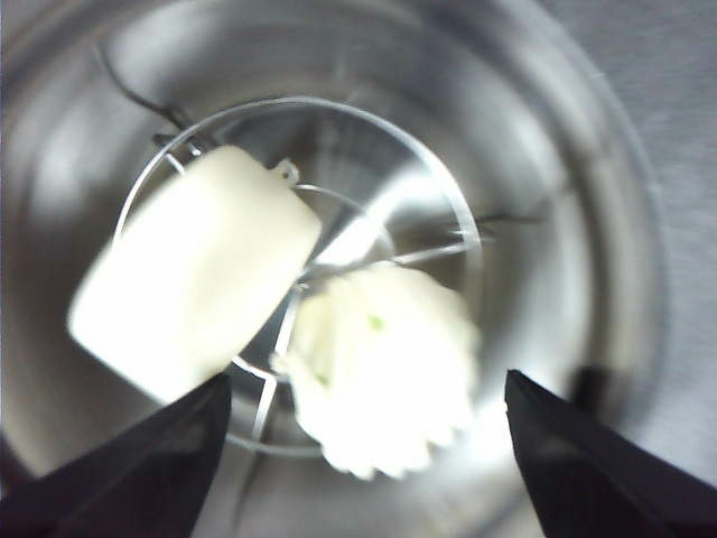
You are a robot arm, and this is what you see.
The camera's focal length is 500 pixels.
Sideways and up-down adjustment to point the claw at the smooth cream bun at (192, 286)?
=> left: 0.043 m and up: 0.024 m
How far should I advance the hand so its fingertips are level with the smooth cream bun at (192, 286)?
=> around 0.008 m
